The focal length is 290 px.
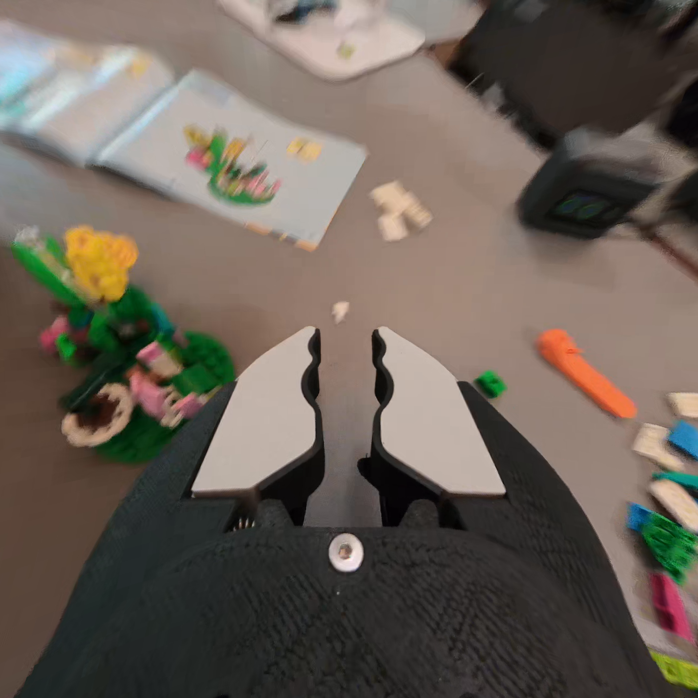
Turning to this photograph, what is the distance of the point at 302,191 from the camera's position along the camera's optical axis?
0.809ft

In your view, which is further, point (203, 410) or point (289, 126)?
point (289, 126)

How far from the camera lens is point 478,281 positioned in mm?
230

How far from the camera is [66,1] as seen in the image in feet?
1.044

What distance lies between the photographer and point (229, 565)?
48mm

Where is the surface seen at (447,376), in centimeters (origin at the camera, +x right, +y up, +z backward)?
(3.2, -0.9, -9.7)

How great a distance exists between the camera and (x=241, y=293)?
20.1 centimetres

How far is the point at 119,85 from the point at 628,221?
47.7cm

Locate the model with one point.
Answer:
(124,362)

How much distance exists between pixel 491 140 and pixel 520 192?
0.078m

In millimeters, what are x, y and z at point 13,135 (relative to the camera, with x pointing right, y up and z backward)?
(-262, 167, -229)

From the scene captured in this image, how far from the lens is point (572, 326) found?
0.223 metres

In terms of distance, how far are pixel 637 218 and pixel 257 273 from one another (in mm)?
362

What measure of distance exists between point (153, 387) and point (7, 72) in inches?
14.23

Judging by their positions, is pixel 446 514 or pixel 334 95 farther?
pixel 334 95

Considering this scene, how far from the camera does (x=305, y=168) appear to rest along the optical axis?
0.258 meters

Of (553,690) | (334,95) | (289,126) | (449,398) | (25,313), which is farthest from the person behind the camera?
(334,95)

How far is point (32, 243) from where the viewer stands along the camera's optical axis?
0.107m
